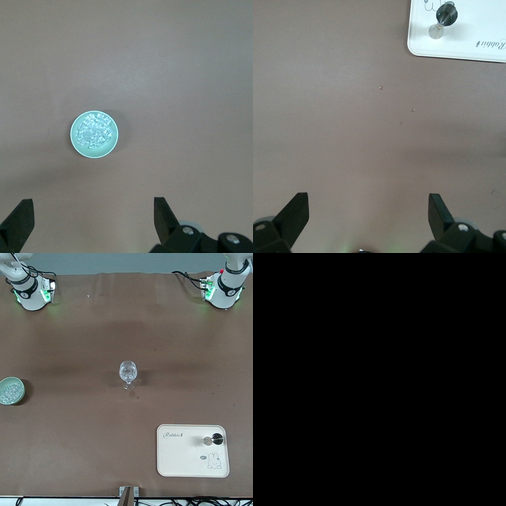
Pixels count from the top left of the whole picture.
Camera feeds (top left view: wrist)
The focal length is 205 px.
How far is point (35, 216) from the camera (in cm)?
64.4
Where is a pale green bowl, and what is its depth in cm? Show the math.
Pixel: (76, 147)
Endpoints: (70, 134), (118, 134)
Span in the image = 118 - 70 = 48 px
Real span ≈ 13.8 cm
Distance = focal length × real span / span in the image = 205 × 13.8 / 48 = 58.9 cm
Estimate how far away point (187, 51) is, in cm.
60.9
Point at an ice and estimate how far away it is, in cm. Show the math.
Pixel: (94, 133)
Endpoints: (87, 147), (101, 114)
Span in the image = √((101 - 87)² + (147 - 114)²) = 36 px
Real span ≈ 10.7 cm
Distance = focal length × real span / span in the image = 205 × 10.7 / 36 = 60.9 cm
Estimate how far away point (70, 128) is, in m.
0.620
